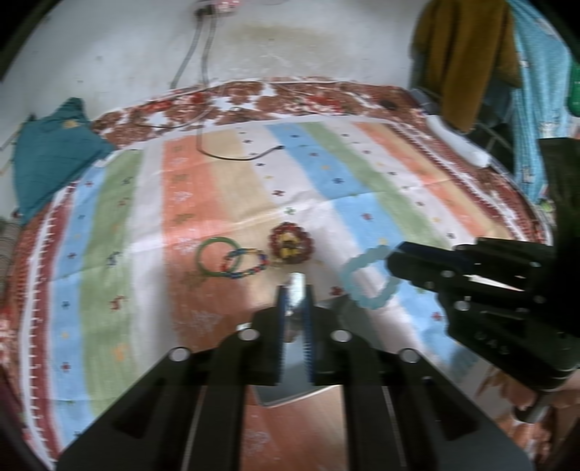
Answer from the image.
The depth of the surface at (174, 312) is 0.26 m.
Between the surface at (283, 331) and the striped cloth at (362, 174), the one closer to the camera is the surface at (283, 331).
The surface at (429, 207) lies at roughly 0.48 m from the camera.
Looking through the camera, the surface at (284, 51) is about 0.74 m away.
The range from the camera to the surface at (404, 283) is 0.33 m.
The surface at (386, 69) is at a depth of 0.93 m.
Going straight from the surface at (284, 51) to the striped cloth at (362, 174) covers 0.74 m.
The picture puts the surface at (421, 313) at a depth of 0.30 m.
